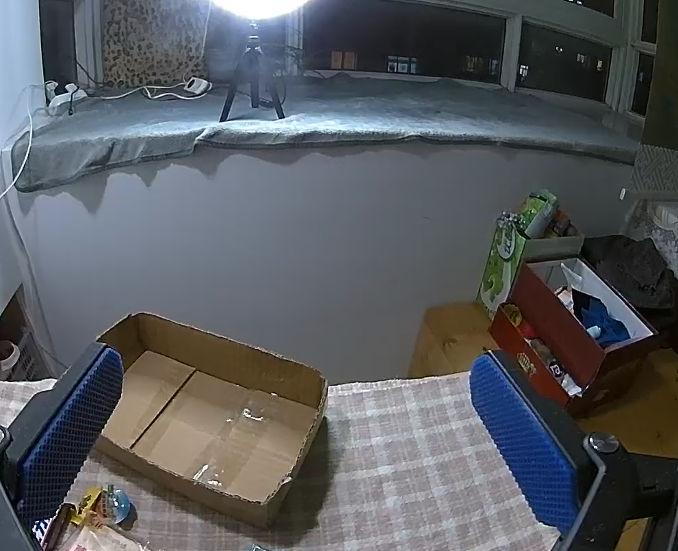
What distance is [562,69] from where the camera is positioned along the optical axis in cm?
153.7

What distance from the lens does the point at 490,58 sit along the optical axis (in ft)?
4.81

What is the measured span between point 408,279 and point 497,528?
0.68 m

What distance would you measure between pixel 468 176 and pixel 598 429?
0.61 meters

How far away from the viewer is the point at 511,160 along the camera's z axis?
854 mm

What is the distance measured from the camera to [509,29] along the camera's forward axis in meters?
1.40

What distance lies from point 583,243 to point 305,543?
3.113ft

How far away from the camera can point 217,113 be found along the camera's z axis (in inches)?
31.13

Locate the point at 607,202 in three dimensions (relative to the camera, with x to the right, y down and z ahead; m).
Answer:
(0.749, -0.176, 0.986)

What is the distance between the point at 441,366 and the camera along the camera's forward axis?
0.94m

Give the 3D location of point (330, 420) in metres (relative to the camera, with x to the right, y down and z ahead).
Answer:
(-0.006, 0.162, 0.454)

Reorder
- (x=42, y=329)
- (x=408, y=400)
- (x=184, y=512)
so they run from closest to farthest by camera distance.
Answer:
1. (x=184, y=512)
2. (x=408, y=400)
3. (x=42, y=329)

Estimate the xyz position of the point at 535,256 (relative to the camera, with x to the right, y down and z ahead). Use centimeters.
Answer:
(44.3, -3.3, 87.9)

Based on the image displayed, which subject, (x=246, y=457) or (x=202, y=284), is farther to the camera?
(x=202, y=284)

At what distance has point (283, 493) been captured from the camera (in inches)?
13.15

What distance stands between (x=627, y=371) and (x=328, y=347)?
2.320 feet

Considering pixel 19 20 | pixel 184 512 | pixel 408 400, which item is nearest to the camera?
pixel 184 512

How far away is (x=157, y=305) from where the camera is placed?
2.890 ft

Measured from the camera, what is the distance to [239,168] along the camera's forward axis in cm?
75.0

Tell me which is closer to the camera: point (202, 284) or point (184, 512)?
point (184, 512)

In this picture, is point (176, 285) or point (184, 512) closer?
point (184, 512)

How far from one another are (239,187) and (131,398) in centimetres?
46.4

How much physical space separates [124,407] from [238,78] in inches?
25.82
